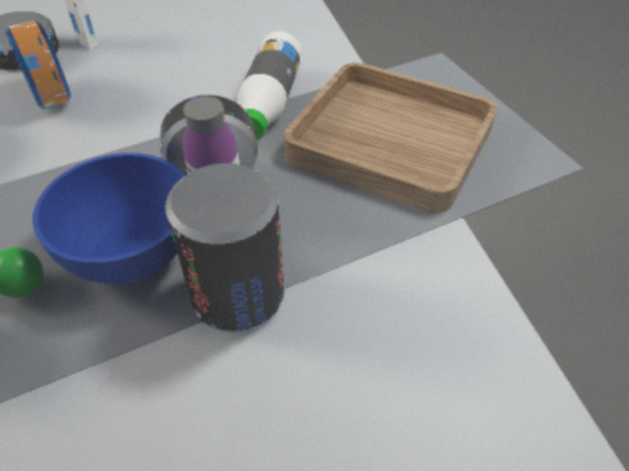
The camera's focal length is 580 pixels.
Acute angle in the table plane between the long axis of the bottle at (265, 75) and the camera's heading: 11°
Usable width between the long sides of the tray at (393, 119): 5.6 inches
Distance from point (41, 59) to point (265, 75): 8.7 inches
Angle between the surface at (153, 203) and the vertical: 37°
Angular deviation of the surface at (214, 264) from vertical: 0°
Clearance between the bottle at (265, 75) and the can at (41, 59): 6.9 inches
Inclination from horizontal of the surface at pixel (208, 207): 0°
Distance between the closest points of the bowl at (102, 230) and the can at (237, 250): 0.4 inches
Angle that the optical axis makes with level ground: 48°
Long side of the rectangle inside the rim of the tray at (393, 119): 6.3 inches
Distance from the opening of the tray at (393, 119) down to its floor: 0.8 inches
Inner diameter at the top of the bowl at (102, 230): 4.4 inches
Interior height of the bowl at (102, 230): 2.2 inches
